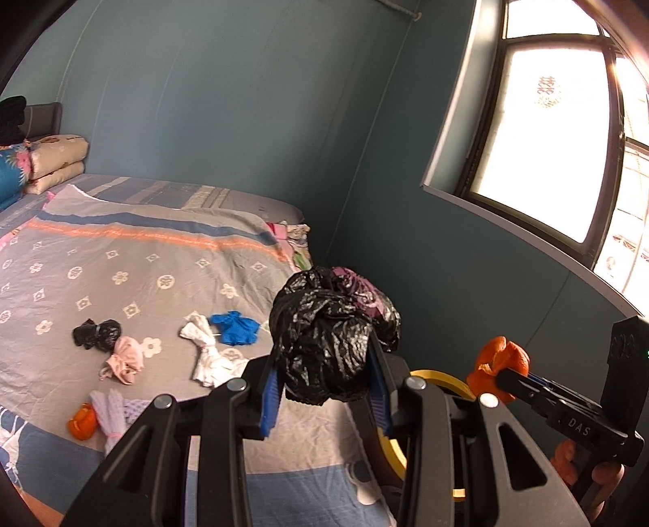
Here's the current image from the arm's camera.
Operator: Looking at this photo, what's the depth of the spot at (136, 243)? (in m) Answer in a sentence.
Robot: The spot at (136, 243) is at a depth of 0.582 metres.
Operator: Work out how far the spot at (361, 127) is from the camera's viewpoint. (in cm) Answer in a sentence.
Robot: The spot at (361, 127) appears at a camera distance of 147.6 centimetres.
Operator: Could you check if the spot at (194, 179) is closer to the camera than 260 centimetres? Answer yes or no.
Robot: yes
